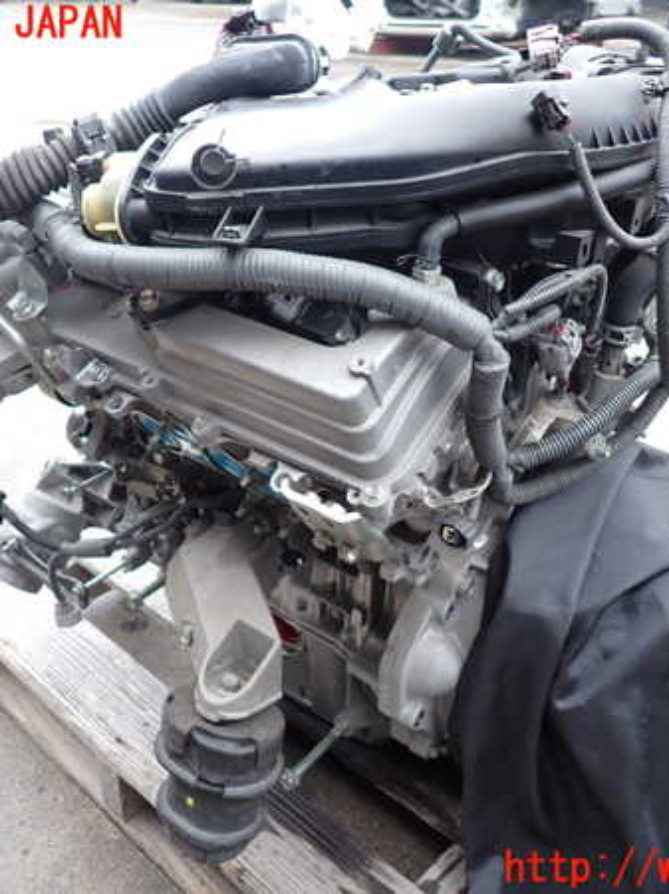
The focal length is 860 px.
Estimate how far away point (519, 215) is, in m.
0.78
